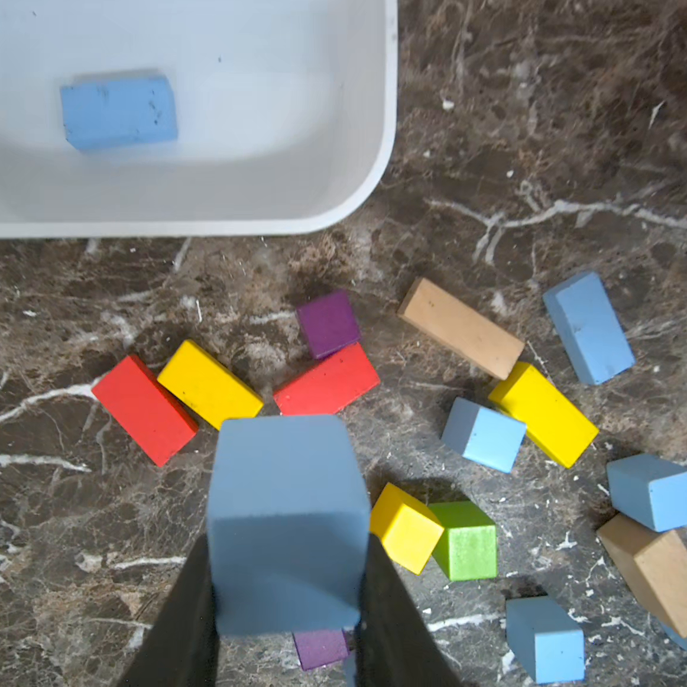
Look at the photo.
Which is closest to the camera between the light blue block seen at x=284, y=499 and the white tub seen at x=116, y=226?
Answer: light blue block
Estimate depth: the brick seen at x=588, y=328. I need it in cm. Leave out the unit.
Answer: 24
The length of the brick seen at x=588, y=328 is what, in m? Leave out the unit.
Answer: 0.06
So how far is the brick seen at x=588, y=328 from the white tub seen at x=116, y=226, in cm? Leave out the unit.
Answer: 27
